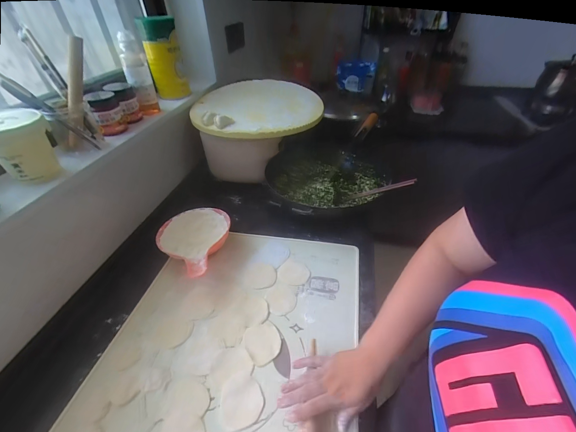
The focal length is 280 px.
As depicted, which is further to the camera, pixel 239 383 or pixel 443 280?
pixel 239 383

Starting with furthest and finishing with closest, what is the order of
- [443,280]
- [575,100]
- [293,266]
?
[575,100], [293,266], [443,280]

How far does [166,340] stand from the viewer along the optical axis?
0.503m

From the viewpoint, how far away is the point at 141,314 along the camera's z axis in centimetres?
53.8

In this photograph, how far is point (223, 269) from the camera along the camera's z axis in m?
0.623

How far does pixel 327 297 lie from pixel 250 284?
0.165 m

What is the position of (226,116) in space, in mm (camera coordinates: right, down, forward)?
(-168, -271, 754)

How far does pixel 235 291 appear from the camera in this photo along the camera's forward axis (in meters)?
0.583

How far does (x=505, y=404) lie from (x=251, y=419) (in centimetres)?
36.0

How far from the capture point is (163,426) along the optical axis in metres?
0.406

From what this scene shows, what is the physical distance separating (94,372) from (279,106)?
0.837 metres

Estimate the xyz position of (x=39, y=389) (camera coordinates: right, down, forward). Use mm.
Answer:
(-405, 282, 449)

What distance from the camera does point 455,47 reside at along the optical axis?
131.7 centimetres

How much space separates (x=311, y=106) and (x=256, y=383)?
2.739ft

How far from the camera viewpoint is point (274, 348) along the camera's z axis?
0.484m

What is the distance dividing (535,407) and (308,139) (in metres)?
0.712

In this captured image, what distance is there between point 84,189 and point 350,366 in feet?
2.574

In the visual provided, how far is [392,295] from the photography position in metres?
0.407

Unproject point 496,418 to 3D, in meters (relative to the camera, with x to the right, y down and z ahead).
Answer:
(0.125, 0.121, 0.165)

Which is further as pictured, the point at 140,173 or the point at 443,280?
the point at 140,173

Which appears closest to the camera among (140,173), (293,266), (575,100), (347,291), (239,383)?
(239,383)

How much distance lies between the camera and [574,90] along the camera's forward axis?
1.212 meters

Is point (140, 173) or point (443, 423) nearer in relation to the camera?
point (443, 423)
